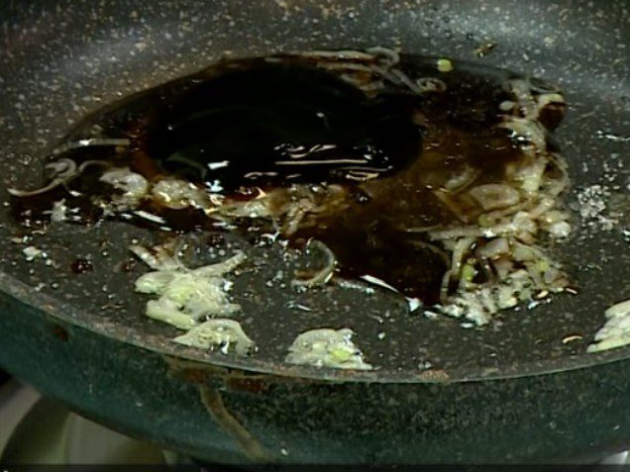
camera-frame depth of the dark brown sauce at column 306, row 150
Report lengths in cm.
73.7

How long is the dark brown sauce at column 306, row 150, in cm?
17.3

